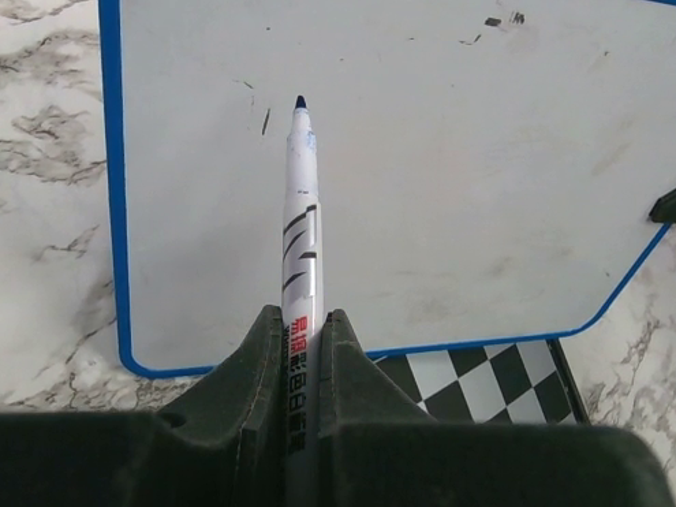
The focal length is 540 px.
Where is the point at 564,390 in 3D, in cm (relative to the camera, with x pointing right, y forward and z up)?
(17.9, 42.3, -10.8)

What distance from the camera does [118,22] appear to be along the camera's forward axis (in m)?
0.166

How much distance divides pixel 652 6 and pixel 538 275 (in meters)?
0.146

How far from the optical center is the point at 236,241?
23.6cm

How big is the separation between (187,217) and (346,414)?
164 mm

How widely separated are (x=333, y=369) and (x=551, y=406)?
1.201 feet

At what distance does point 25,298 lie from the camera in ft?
0.805

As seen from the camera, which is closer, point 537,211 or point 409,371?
point 537,211

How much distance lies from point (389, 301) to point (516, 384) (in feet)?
0.534

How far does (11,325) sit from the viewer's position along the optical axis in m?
0.240

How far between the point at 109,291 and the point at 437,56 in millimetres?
191

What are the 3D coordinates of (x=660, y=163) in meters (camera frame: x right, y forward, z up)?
(0.169, 0.281, 0.047)

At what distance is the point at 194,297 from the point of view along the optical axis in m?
0.248

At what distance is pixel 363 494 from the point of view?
3.2cm

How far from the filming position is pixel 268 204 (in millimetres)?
229

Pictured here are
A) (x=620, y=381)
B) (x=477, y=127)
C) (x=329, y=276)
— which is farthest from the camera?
(x=620, y=381)

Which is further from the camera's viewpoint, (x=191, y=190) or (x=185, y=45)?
(x=191, y=190)

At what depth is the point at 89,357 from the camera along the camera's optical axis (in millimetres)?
255

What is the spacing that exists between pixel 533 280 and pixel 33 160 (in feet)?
0.910

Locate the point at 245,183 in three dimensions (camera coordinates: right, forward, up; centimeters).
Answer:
(-3.8, 21.9, 2.9)

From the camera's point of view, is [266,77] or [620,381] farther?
[620,381]

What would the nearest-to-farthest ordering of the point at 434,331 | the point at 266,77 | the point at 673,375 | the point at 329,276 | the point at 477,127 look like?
1. the point at 266,77
2. the point at 477,127
3. the point at 329,276
4. the point at 434,331
5. the point at 673,375

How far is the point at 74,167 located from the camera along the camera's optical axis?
0.896 feet
